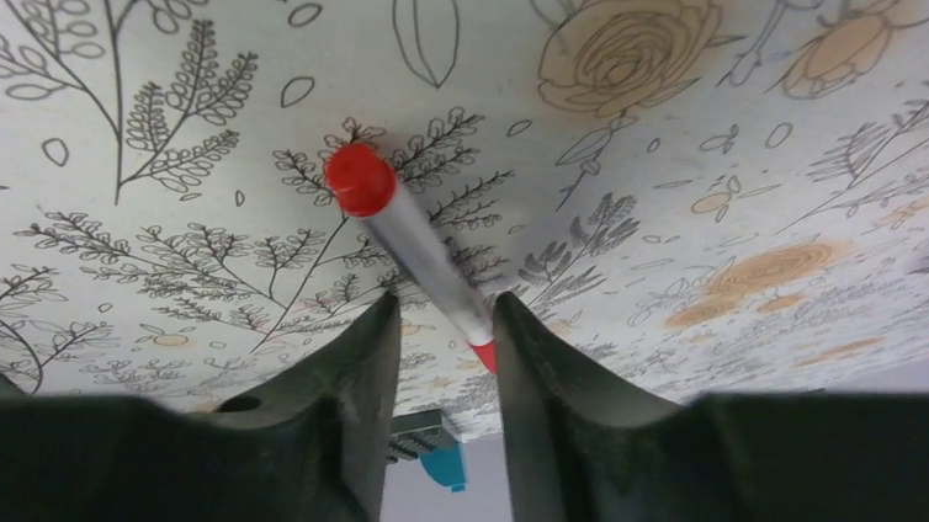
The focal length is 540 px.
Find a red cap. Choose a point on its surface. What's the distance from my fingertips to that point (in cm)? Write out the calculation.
Where the fingertips would meet: at (445, 298), depth ≈ 14.9 cm
Red cap: at (361, 177), depth ≈ 8.8 cm
Forward = object depth - fingertip depth = 8.8 - 14.9 = -6.1 cm
Right of the fingertips ≈ -1.3 cm
Down from the fingertips ≈ -2.7 cm
Distance = √(forward² + right² + down²) = √((-6.1)² + (-1.3)² + (-2.7)²) = 6.8 cm
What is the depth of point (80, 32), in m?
0.061
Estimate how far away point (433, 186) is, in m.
0.102
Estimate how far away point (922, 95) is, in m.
0.101
